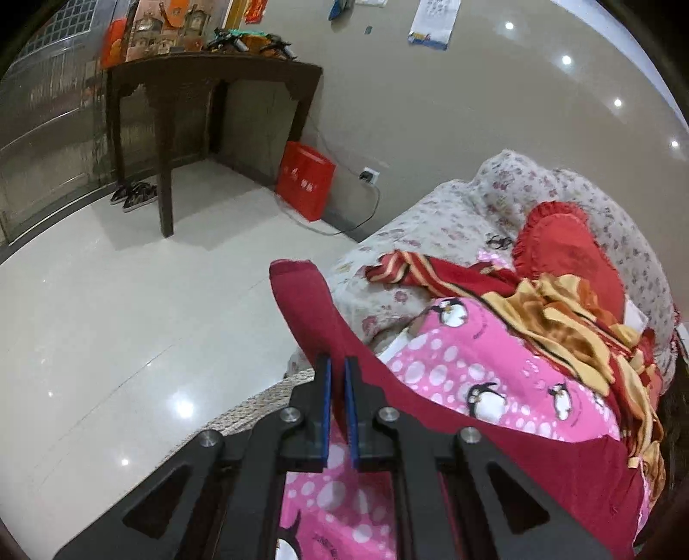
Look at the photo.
[request] Need depth of the surface at column 212, row 337 from the camera. Answer in mm. Digits only.
[reply] 779
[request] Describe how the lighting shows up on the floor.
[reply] Bright spots reflect off the glossy surface.
[request] What's the camera's distance to the dark wooden table near column 218, row 118 (mm)? Digits only.
[reply] 1461
[request] Please identify which of the red bag near column 306, row 181 and the surface at column 540, row 350 is nearest the camera.
[reply] surface at column 540, row 350
[request] What distance is the woven mat near column 259, row 405 from the camera at (mm)? Digits only.
[reply] 211
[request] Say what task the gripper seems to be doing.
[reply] Handling a dark red piece of cloth
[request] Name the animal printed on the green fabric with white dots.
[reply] The dotted fabric is pink; it shows penguins.
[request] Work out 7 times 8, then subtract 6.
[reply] 50
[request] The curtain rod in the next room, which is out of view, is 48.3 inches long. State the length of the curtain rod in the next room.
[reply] 48.3 inches
